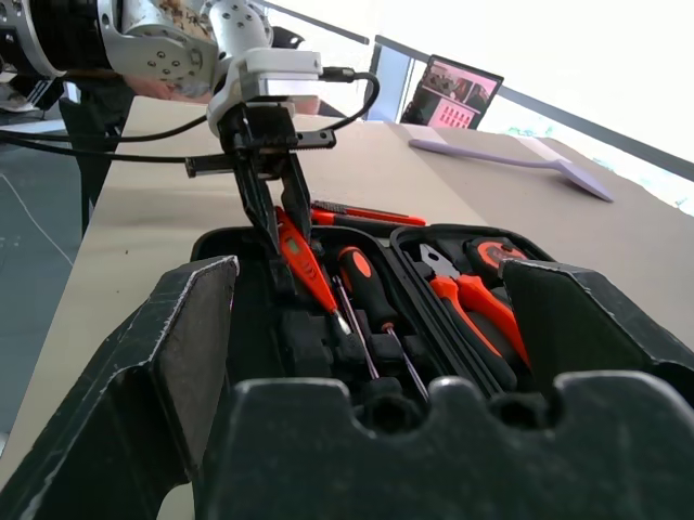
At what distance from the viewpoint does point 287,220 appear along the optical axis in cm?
30.8

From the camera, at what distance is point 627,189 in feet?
2.24

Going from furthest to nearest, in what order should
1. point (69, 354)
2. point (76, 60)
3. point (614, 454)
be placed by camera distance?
point (76, 60)
point (69, 354)
point (614, 454)

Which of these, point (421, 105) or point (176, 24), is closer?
point (176, 24)

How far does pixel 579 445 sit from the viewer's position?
1.70 inches

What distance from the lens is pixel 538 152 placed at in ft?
2.52

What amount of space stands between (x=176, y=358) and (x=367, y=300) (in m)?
0.23

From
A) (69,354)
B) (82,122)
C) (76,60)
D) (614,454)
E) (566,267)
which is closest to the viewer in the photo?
(614,454)

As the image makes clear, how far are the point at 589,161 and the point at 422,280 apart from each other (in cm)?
62.0

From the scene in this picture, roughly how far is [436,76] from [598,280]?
1.16 metres

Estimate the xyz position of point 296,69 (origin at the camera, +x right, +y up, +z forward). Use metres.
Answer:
(-0.027, 0.107, 0.247)

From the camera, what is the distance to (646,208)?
0.62 meters

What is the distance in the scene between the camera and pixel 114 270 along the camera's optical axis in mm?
299

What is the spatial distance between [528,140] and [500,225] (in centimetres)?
44.0

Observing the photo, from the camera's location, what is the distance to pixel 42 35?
279 millimetres

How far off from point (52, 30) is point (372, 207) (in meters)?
0.30

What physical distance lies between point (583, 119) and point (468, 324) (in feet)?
2.73

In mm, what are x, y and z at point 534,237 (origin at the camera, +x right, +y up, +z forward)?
(212, 20, 478)

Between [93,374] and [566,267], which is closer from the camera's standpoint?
[93,374]

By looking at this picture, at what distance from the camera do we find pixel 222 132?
29.3 centimetres

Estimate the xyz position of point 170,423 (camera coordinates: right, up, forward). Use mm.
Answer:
(-25, -24, 62)

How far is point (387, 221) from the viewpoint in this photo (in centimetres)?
42.0
